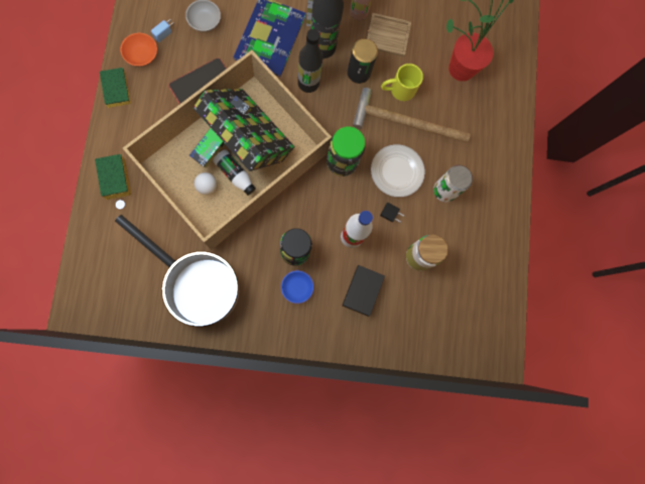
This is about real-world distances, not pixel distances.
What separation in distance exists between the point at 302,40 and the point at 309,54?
0.223m

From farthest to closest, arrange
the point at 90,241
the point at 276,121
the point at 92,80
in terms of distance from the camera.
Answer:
the point at 92,80 → the point at 276,121 → the point at 90,241

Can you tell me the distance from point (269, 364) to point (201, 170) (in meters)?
0.580

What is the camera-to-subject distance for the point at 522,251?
1377mm

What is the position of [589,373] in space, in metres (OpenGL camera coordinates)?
(1.169, -0.577, -2.262)

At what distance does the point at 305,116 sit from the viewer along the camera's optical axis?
4.235 ft

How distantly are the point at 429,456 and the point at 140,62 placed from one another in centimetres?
183.4

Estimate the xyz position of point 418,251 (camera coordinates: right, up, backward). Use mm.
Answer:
(229, -23, -1230)

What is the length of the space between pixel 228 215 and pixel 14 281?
134.6cm

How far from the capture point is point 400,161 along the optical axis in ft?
4.564

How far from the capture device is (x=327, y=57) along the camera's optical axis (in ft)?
4.695

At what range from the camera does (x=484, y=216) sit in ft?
4.547

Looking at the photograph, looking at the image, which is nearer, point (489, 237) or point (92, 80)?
point (489, 237)

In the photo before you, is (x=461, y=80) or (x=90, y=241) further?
(x=461, y=80)

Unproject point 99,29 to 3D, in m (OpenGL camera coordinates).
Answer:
(-1.027, 0.976, -2.374)

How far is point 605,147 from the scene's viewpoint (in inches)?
96.76

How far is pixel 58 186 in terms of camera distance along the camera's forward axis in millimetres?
2235

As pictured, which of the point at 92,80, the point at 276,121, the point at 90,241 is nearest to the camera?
the point at 90,241

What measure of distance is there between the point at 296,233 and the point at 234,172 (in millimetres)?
245

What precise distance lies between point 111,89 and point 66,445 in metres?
1.480

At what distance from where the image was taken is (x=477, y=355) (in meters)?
1.319

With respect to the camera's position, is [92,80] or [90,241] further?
[92,80]

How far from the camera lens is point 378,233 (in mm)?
1356
